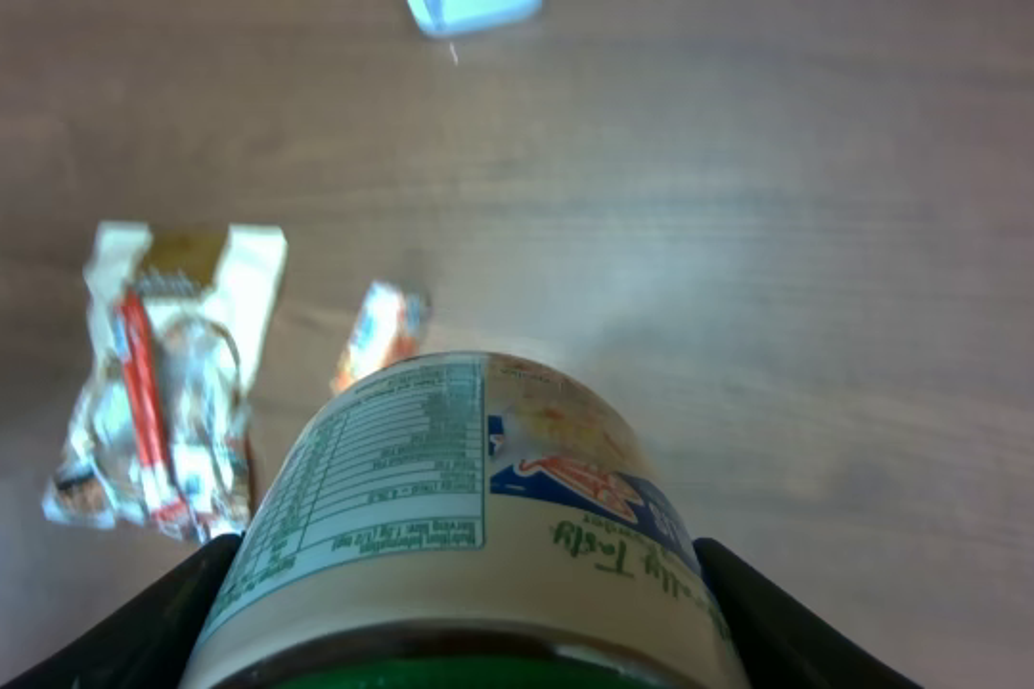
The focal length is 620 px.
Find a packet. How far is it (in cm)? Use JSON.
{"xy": [156, 469], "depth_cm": 43.0}
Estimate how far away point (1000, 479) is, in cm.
37.0
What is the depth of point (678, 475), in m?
0.403
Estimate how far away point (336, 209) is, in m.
0.450
